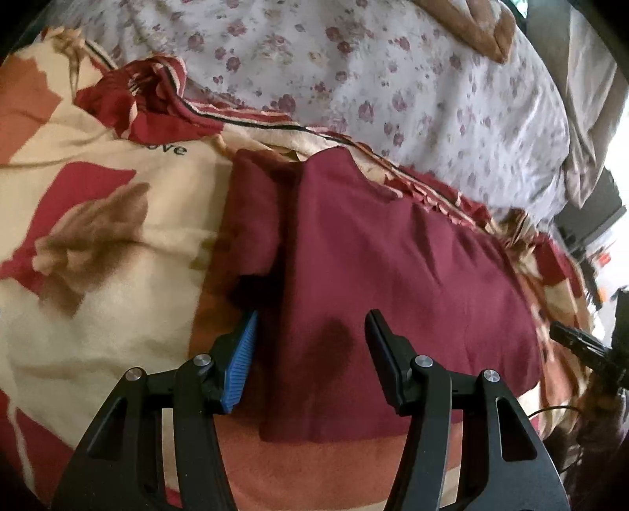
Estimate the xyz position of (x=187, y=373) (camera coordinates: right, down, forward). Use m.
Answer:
(-0.042, 0.039, 0.068)

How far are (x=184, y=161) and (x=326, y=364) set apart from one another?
0.663 ft

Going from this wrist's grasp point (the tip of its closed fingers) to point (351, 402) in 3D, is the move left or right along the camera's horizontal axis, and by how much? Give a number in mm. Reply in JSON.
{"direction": "right", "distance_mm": 21}

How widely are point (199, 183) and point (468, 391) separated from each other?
0.725 feet

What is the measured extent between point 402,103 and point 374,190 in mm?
197

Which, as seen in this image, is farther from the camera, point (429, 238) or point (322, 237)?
point (429, 238)

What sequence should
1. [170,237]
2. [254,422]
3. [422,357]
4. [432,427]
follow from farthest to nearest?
[170,237] > [254,422] > [422,357] > [432,427]

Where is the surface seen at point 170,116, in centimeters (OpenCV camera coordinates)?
(-16.5, -16.6, 21.4)

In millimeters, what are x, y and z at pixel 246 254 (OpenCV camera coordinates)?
(-34, -2, 125)

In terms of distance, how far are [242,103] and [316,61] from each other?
115mm

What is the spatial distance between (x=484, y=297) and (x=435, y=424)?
0.766ft

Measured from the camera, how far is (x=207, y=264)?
142 mm

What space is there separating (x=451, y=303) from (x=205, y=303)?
0.19 metres

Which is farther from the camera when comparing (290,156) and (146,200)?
(290,156)

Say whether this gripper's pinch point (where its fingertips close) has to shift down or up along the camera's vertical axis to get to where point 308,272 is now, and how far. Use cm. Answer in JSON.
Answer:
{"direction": "up", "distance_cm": 2.7}

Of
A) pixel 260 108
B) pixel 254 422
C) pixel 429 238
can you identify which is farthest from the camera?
pixel 260 108

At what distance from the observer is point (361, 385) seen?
11.1cm

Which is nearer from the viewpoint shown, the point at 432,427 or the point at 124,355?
the point at 432,427

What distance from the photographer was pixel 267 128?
259 millimetres

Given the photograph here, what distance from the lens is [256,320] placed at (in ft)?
0.38

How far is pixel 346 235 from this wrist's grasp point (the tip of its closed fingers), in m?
0.07

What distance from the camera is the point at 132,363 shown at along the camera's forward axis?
87mm

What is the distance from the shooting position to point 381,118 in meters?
0.30

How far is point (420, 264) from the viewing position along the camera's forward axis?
0.614ft

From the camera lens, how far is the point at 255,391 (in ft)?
0.36

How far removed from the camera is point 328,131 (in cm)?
29.3

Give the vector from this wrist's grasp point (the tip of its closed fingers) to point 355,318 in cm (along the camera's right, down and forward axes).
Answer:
(2.5, 0.0, 0.3)
